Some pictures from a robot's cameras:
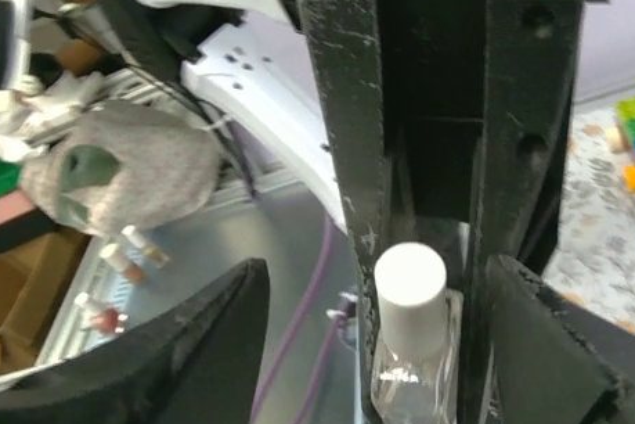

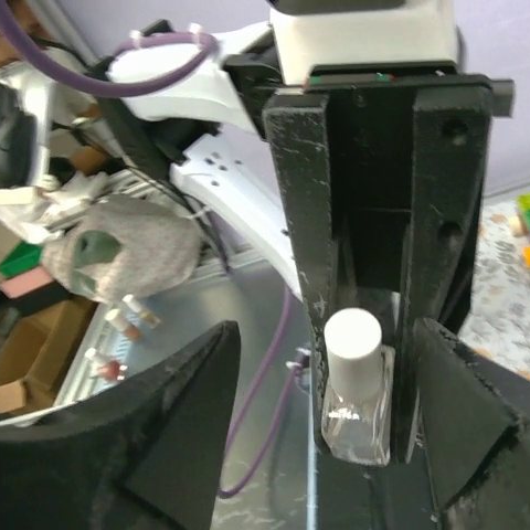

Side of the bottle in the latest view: right.
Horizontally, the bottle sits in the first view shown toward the right.
